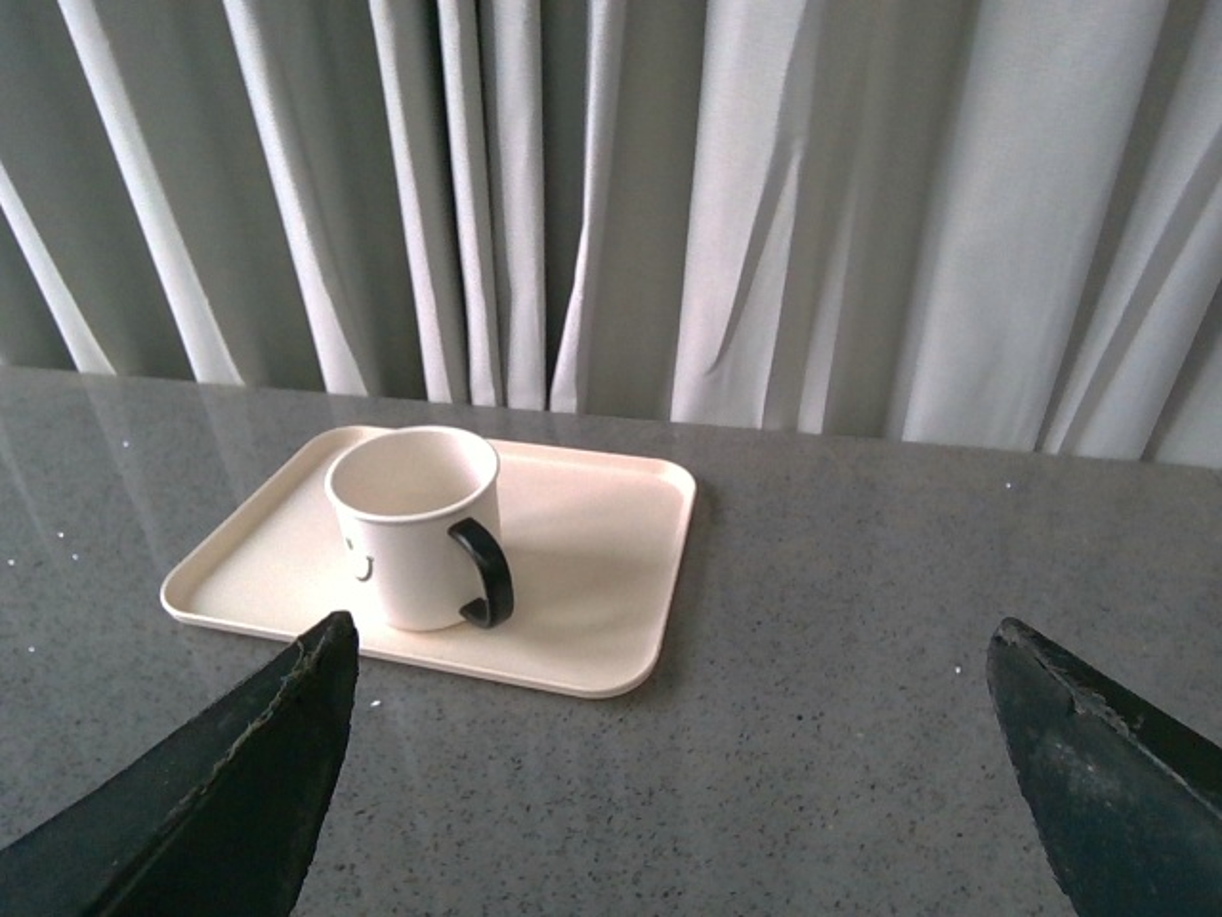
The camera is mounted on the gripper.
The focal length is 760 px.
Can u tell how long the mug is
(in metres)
About 0.118 metres.
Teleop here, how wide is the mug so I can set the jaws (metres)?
About 0.082 metres.
